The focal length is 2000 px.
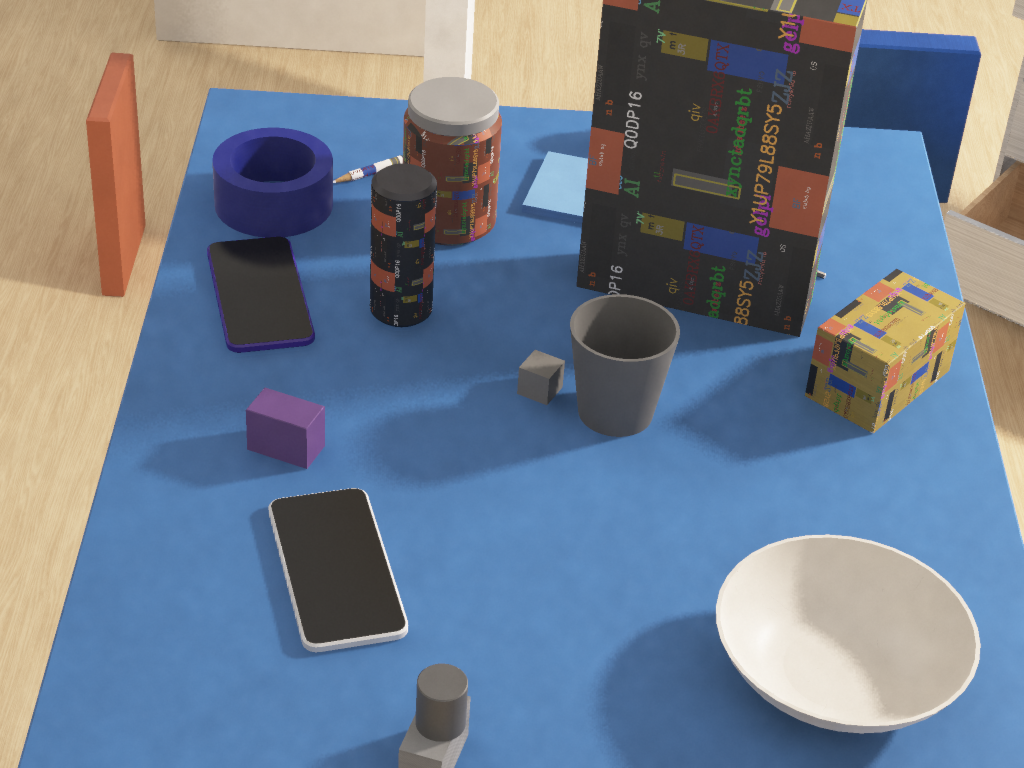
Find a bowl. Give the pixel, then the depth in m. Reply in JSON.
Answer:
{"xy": [847, 633], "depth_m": 1.429}

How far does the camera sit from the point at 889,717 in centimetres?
136.2

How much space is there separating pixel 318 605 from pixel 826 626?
36.2 cm

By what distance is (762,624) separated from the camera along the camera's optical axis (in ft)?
4.657

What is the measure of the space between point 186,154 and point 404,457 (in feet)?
6.148

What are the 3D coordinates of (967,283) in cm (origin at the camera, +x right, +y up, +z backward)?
(65.0, 14.3, -285.9)

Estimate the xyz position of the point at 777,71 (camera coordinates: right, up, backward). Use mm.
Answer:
(207, 243, -1560)

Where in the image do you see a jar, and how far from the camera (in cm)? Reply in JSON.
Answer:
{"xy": [456, 153], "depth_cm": 171.4}

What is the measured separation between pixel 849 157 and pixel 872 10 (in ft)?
6.587

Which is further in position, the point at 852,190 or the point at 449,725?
the point at 852,190

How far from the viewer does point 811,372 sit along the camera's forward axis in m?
1.625

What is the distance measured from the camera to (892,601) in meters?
1.434

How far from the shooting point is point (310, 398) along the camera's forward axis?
1606mm

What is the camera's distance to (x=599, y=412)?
157.5 cm

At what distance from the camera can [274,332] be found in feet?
5.436

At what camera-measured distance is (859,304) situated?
1624mm

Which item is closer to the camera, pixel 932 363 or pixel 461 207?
pixel 932 363

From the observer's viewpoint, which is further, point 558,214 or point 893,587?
point 558,214

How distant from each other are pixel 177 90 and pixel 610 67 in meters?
2.003
